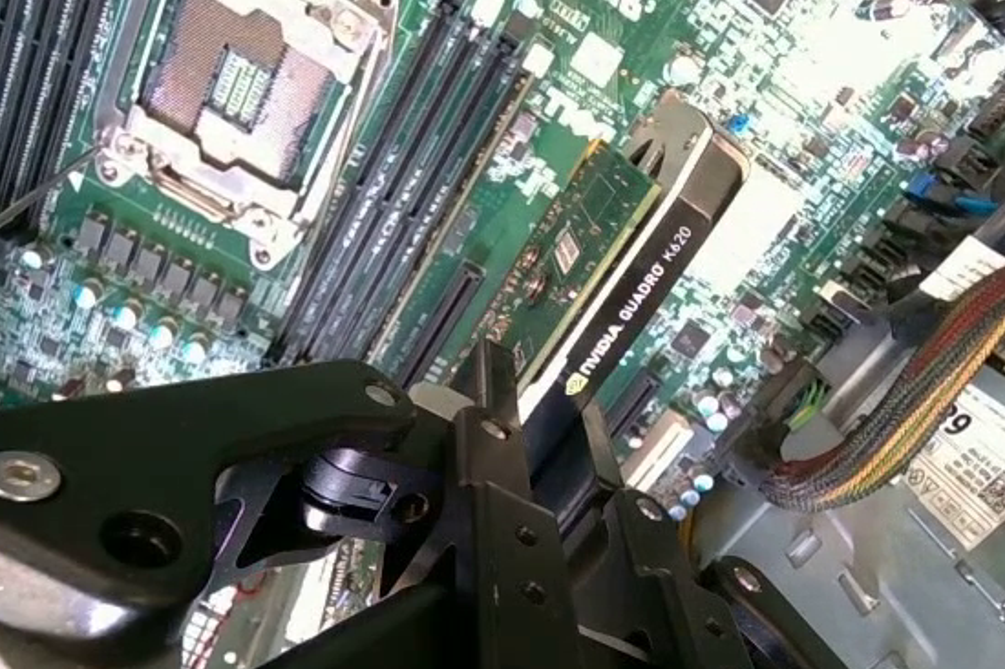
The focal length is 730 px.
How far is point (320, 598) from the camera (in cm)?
27.8
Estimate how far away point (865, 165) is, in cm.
25.1
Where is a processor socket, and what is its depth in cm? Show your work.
Pixel: (251, 92)
Opposite edges: (146, 48), (350, 142)
Apparent size = sqrt((350 - 146)**2 + (142 - 48)**2) = 225 px
True size ~ 6.8 cm
Depth = focal length * true size / apparent size = 730 * 6.8 / 225 = 22.1 cm
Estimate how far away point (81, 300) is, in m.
0.259
